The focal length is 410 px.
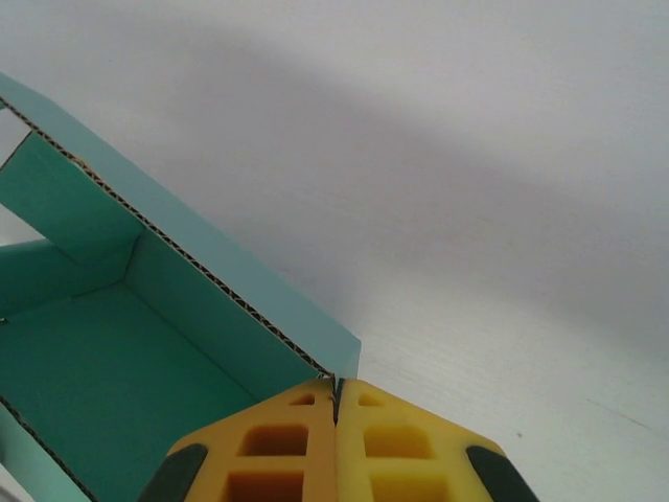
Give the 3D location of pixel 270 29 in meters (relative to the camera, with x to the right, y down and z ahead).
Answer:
(-0.042, -0.139, 0.256)

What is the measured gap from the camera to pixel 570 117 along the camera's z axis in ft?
0.695

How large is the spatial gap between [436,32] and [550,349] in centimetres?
18.4

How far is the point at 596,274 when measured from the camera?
200mm

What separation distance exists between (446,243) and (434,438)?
16.0 cm

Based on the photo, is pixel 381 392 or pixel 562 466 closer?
pixel 381 392

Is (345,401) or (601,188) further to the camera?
(601,188)

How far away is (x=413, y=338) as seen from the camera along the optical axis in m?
0.214

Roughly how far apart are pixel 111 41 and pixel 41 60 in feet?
0.191

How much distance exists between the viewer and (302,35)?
251 millimetres

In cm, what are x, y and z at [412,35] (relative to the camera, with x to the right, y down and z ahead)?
(4.4, -12.5, 23.6)

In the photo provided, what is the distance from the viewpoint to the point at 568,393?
0.196 metres

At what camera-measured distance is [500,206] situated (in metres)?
0.214

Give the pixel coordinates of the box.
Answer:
(105,377)

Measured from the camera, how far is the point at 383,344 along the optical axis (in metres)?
0.217

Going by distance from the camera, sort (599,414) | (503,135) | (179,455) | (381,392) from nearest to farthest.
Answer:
(179,455) → (381,392) → (599,414) → (503,135)

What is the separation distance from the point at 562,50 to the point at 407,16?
0.088 meters

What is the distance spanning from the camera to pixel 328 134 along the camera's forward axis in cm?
23.9
